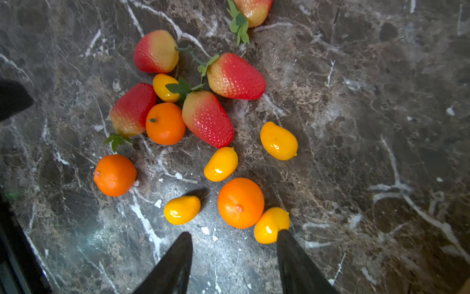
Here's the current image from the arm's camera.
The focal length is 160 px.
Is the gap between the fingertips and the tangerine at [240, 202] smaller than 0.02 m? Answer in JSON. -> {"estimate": false}
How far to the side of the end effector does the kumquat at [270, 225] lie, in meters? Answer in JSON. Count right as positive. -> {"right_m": 0.034}
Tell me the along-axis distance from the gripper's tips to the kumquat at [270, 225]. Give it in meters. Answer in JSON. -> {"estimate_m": 0.040}
